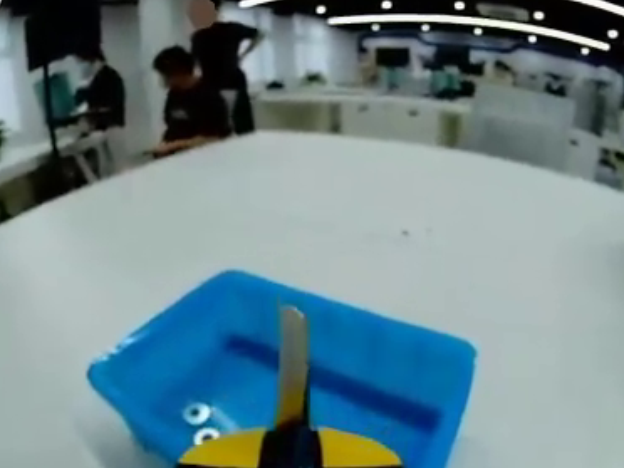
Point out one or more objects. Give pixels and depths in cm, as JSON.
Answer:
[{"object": "tweezers", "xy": [291, 361], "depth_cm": 8.0}, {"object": "blue container", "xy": [395, 390], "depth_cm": 18.5}]

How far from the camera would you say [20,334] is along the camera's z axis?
0.765 feet

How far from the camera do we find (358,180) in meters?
0.595

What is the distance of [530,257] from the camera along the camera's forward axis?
1.142 ft

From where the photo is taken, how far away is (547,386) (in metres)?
0.188

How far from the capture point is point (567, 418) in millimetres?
161

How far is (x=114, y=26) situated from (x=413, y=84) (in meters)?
4.035

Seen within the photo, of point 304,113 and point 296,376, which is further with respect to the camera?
point 304,113

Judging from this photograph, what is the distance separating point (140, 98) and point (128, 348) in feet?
14.317

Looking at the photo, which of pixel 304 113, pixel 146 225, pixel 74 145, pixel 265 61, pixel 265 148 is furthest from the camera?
pixel 265 61

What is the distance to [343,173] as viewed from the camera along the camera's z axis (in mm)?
631

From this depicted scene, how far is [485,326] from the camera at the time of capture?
0.252 m

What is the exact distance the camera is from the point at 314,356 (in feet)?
0.691

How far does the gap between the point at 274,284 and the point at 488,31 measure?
19.825ft

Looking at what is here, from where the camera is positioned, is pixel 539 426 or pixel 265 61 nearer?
pixel 539 426

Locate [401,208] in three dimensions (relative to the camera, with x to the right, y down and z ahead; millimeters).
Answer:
(123, -35, 475)

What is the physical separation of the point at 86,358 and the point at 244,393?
131 mm

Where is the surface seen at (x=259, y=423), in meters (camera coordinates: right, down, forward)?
(-0.029, 0.107, 0.179)
